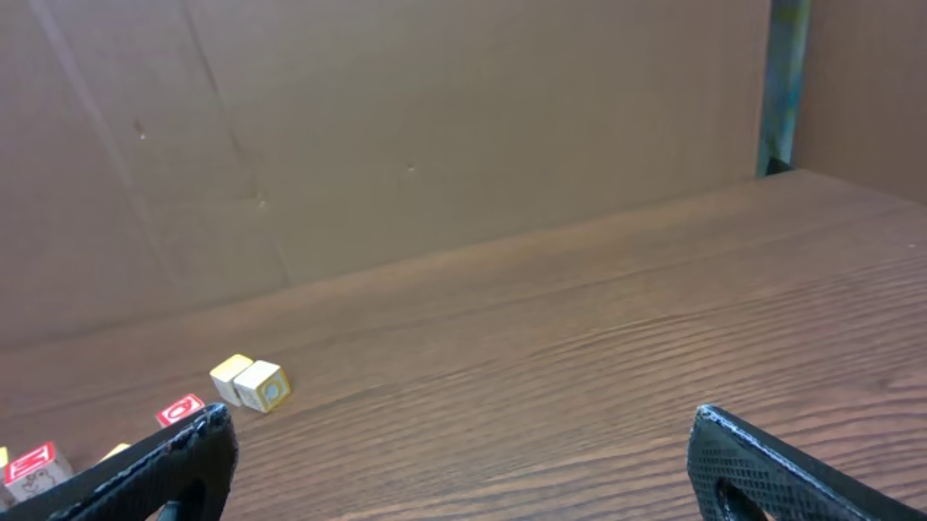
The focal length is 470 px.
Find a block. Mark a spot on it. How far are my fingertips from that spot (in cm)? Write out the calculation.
Where the fingertips would meet: at (458, 430), depth ≈ 9.5 cm
Block: at (262, 385), depth ≈ 39.6 cm
Ahead = object depth − fingertip depth = 39.6 − 9.5 = 30.1 cm
Right of the fingertips ≈ -16.6 cm
Down from the fingertips ≈ 7.3 cm
Straight-line distance = √(ahead² + right² + down²) = √(30.1² + (-16.6)² + 7.3²) = 35.1 cm
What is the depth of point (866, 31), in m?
0.527
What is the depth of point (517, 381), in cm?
37.7
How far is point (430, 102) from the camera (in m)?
0.566
